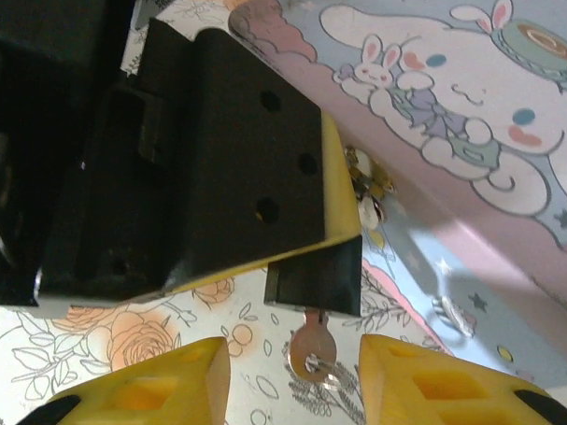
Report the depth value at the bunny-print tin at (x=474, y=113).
11.1 cm

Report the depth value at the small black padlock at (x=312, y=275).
10.3 cm

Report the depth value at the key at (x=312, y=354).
10.3 cm

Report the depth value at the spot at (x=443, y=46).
12.8 cm

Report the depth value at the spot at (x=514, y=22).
13.3 cm

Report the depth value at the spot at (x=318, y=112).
9.4 cm

